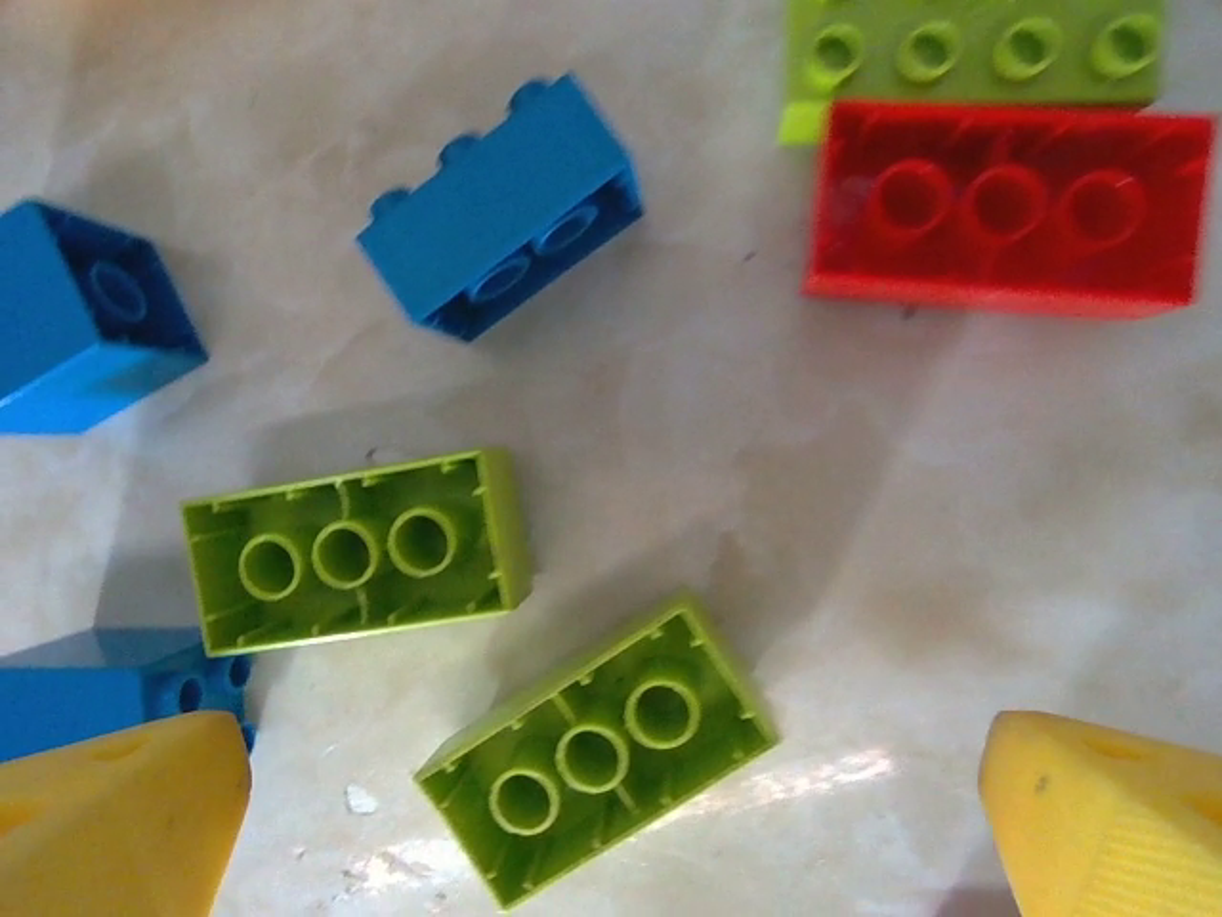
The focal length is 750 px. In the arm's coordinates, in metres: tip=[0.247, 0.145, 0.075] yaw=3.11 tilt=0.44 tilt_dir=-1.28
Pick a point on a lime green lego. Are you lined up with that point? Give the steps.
Lime green lego: pixel (401, 545)
Going straight down, the gripper lands at: (656, 634)
Error right in the picture ~ -0.049 m
Error up in the picture ~ 0.018 m
Picture right, in the arm's axes = (cos(yaw), sin(yaw)) = (cos(3.11), sin(3.11)) = (-1.000, 0.032)
Picture up, in the arm's axes = (-sin(yaw), cos(yaw)) = (-0.032, -1.000)
Move = error right * picture right + error up * picture up = -0.049 * (-1.000, 0.032) + 0.018 * (-0.032, -1.000) = (0.048, -0.020) m
New position = tip + move = (0.247, 0.145) + (0.048, -0.020) = (0.295, 0.125) m
Distance to move = sqrt(0.048**2 + (-0.020)**2) = 0.052 m
Lined up (within 0.02 m)? 0.052 >= 0.02, so no
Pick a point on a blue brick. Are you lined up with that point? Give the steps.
Blue brick: pixel (524, 199)
Going straight down, the gripper lands at: (656, 634)
Error right in the picture ~ -0.021 m
Error up in the picture ~ 0.080 m
Picture right, in the arm's axes = (cos(yaw), sin(yaw)) = (cos(3.11), sin(3.11)) = (-1.000, 0.032)
Picture up, in the arm's axes = (-sin(yaw), cos(yaw)) = (-0.032, -1.000)
Move = error right * picture right + error up * picture up = -0.021 * (-1.000, 0.032) + 0.080 * (-0.032, -1.000) = (0.018, -0.081) m
New position = tip + move = (0.247, 0.145) + (0.018, -0.081) = (0.265, 0.064) m
Distance to move = sqrt(0.018**2 + (-0.081)**2) = 0.083 m
Lined up (within 0.02 m)? 0.083 >= 0.02, so no
